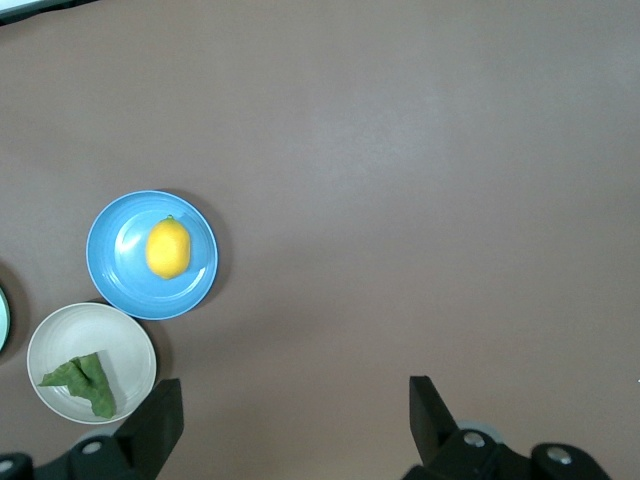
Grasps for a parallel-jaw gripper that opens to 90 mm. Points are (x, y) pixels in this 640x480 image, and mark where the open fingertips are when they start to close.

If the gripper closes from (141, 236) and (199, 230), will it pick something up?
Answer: Yes

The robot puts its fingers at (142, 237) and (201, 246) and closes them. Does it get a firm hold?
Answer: Yes

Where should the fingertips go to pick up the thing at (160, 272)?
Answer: [[144, 246], [197, 246]]

